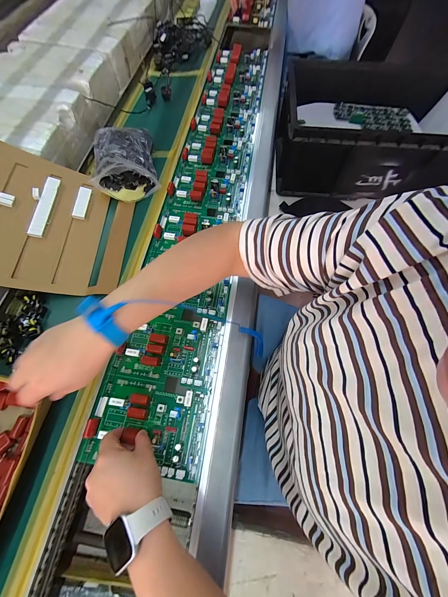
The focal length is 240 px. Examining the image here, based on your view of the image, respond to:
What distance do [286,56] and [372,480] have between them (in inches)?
55.08

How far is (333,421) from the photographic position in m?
0.232

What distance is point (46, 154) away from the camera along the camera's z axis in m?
0.511

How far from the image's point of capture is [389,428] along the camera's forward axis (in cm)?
19.0

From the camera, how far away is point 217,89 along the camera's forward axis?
0.703 metres

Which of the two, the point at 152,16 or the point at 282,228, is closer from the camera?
the point at 282,228

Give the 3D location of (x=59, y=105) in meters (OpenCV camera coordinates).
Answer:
(-0.382, -0.450, 0.559)

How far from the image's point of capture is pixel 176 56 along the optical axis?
0.740 metres

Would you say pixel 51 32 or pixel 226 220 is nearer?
pixel 226 220

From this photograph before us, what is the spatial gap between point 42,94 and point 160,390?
739 mm

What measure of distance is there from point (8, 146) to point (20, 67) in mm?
342

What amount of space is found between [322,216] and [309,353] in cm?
16.2

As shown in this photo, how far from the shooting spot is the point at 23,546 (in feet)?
0.960

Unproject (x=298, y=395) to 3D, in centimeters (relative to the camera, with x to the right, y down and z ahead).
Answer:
(8.6, 11.2, 27.8)

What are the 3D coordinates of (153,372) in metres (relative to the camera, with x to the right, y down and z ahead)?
(-0.114, 0.121, 0.389)

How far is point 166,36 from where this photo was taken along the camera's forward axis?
729 millimetres

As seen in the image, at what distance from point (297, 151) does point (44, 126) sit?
2.046ft

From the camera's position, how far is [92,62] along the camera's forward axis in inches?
24.65

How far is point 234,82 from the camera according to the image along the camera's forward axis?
0.698 meters

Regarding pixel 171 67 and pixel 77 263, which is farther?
pixel 171 67

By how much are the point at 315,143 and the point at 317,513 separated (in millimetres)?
789

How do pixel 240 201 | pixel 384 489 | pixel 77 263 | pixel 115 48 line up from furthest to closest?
pixel 115 48 → pixel 240 201 → pixel 77 263 → pixel 384 489

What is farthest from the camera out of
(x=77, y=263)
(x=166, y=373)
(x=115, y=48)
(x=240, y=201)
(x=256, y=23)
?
(x=256, y=23)
